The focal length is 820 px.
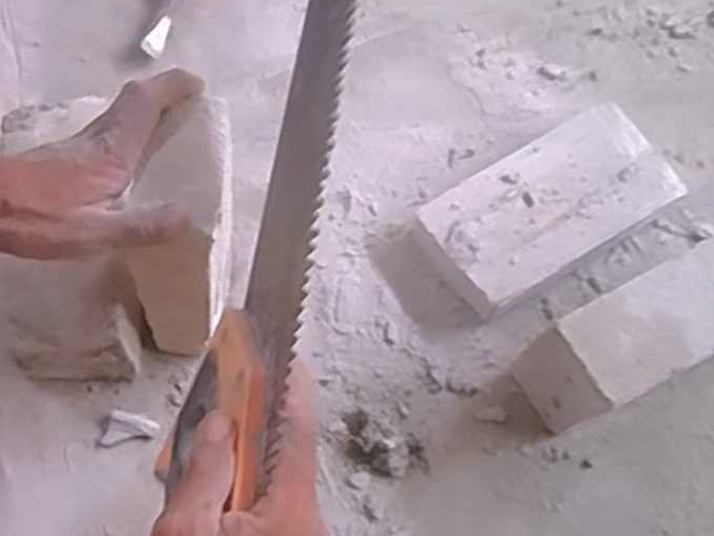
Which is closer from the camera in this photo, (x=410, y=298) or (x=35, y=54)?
(x=410, y=298)

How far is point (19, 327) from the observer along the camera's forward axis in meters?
0.523

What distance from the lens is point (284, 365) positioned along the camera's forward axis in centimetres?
36.7

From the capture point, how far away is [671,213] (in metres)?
0.726

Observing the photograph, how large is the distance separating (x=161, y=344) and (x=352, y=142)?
0.253 metres

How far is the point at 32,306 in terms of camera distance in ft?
1.717

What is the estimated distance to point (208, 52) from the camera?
0.761 meters

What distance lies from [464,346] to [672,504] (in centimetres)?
17.8

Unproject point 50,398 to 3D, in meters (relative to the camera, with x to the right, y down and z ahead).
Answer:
(-0.228, 0.097, 0.581)

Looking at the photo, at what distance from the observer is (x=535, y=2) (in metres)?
0.824

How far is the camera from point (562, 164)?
691 mm

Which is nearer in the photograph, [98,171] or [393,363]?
[98,171]

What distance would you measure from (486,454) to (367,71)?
358 millimetres

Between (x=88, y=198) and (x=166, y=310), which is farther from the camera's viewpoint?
(x=166, y=310)

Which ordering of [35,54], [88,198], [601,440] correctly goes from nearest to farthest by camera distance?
[88,198], [601,440], [35,54]

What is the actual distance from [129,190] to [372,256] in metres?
0.267

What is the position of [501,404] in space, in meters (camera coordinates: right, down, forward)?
(0.104, 0.102, 0.628)

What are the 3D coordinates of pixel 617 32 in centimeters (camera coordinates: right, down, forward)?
(23.5, -21.7, 81.9)

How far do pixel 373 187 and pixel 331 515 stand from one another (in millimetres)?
276

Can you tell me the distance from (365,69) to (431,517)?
1.315 ft

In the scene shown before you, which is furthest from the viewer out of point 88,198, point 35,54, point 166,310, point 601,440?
point 35,54

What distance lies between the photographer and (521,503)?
60.0 centimetres

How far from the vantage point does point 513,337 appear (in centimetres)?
65.6
